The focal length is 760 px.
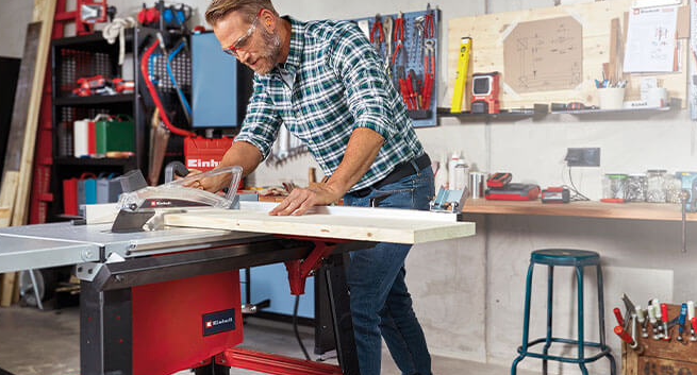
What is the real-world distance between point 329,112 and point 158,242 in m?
0.85

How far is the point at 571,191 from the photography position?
144 inches

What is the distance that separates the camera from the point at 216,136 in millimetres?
4803

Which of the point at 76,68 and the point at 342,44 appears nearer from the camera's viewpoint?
the point at 342,44

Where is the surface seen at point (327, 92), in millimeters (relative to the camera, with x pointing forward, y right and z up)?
(2314, -64, 286)

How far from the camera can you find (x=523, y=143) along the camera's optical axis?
3.78 metres

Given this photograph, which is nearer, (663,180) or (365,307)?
(365,307)

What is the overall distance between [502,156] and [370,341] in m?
1.79

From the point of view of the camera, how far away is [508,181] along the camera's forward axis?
11.8 ft

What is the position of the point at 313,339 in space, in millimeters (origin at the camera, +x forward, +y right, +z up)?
(4370, -201, -872)

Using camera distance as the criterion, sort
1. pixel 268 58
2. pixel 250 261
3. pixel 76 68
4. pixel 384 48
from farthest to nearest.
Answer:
1. pixel 76 68
2. pixel 384 48
3. pixel 268 58
4. pixel 250 261

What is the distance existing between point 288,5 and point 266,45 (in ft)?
8.28

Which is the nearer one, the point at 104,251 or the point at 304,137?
the point at 104,251

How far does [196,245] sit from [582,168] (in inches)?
93.8

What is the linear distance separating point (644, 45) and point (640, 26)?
0.09m

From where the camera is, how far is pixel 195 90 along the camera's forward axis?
4665 millimetres

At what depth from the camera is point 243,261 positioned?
1.82 meters

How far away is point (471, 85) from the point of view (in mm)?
3890

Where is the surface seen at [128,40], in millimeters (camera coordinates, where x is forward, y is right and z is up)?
(4951, -1412, 941)

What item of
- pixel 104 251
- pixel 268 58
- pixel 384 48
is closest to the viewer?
pixel 104 251

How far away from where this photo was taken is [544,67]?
12.1ft

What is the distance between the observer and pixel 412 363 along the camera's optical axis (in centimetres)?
280

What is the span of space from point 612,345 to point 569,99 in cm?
118
